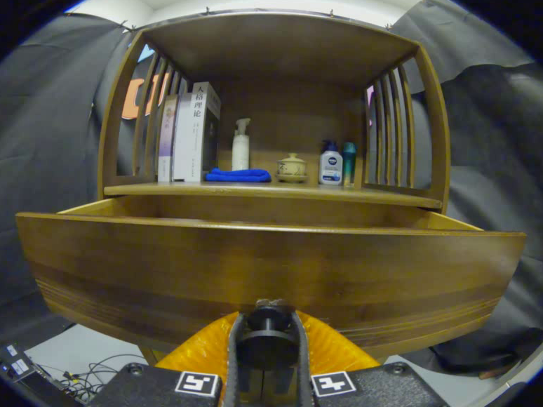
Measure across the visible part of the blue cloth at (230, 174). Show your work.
True span ≈ 13.5 cm
Edges: (207, 174), (269, 175)
Apparent span = √((269 - 207)² + (175 - 174)²) = 62 px
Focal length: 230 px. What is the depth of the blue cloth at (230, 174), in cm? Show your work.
Depth = focal length × true span / apparent span = 230 × 13.5 / 62 = 50.1 cm
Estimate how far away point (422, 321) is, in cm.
15.7
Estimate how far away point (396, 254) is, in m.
0.137
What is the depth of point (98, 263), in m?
0.131
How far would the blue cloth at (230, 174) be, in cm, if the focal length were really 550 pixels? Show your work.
Depth = focal length × true span / apparent span = 550 × 13.5 / 62 = 119.8 cm
